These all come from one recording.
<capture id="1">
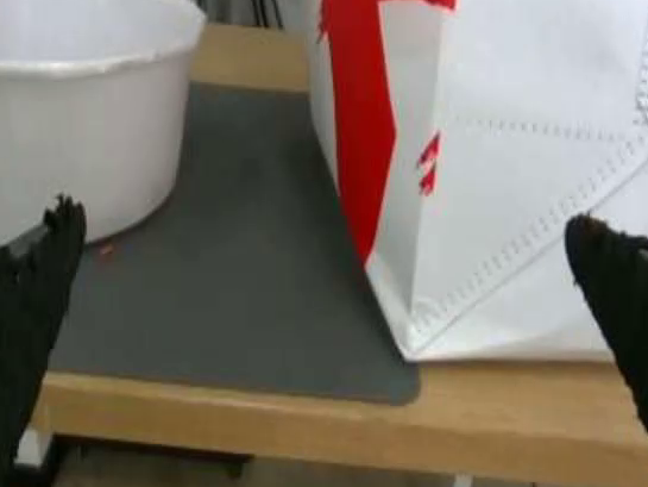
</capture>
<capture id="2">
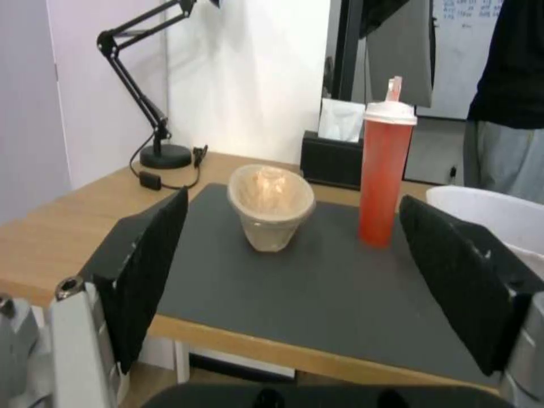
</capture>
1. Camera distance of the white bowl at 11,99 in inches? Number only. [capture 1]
10.7
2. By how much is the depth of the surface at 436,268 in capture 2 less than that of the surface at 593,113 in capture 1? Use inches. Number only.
6.2
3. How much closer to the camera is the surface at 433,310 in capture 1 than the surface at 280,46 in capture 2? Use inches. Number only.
22.9
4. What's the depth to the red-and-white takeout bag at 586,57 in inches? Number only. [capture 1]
10.0
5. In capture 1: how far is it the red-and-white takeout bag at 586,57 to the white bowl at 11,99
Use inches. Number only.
10.5
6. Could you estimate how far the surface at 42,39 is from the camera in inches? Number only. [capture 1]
17.7
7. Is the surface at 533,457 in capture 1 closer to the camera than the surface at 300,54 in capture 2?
yes
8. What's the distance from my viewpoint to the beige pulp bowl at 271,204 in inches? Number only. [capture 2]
21.7
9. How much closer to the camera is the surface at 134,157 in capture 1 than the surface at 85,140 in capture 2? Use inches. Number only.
26.6
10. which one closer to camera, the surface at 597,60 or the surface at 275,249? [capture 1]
surface at 597,60
